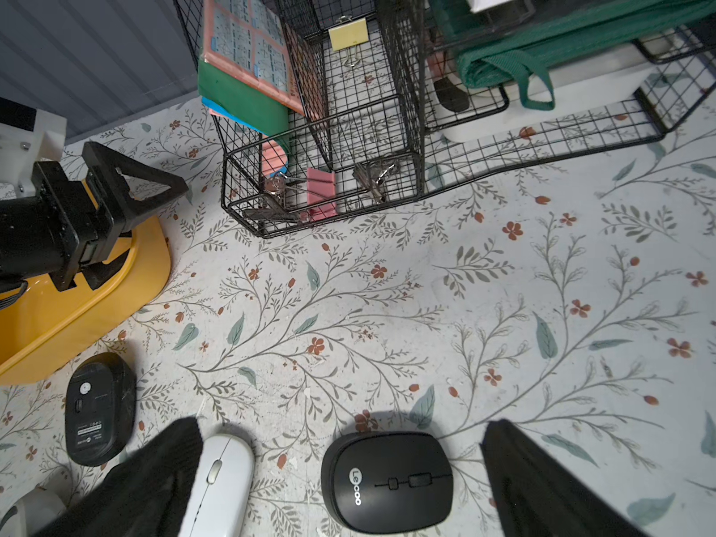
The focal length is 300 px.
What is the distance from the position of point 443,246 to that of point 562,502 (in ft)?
0.796

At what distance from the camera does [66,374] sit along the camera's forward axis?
34.3 centimetres

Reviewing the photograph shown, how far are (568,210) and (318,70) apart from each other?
0.347m

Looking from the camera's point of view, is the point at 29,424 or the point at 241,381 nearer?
the point at 241,381

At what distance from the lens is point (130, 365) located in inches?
12.93

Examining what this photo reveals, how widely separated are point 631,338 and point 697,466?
0.079m

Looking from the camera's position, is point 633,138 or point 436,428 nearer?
point 436,428

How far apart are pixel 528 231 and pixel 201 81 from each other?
1.074 ft

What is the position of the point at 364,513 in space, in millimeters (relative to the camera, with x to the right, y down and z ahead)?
(4, 161, 216)

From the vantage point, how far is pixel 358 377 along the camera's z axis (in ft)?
0.902

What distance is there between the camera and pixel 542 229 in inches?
11.16

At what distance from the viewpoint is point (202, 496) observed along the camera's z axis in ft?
0.802

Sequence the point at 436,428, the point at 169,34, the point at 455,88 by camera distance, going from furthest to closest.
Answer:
the point at 169,34 > the point at 455,88 > the point at 436,428

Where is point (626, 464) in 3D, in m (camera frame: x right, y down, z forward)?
(0.185, 0.126, 0.219)

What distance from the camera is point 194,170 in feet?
1.354

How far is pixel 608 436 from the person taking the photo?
22.6 centimetres

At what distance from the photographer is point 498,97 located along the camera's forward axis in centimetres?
23.0
